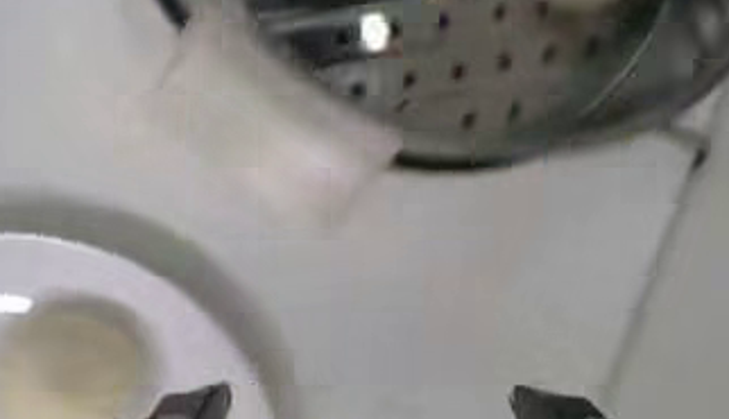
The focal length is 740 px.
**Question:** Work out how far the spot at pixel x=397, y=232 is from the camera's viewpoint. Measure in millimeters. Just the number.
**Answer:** 461

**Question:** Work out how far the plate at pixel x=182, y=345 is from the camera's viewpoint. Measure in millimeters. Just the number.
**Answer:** 405

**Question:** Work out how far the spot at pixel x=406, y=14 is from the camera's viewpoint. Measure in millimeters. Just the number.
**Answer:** 330

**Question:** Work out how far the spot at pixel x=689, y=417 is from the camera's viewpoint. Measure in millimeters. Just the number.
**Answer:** 475

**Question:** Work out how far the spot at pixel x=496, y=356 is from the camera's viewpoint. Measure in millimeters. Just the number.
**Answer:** 475

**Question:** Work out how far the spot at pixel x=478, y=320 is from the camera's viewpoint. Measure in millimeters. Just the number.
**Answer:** 473

